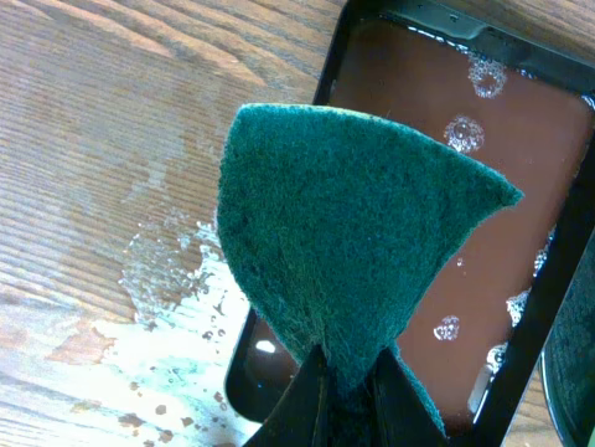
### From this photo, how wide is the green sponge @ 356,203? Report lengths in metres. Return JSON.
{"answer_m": 0.059}

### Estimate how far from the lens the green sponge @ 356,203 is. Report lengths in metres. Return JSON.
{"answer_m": 0.089}

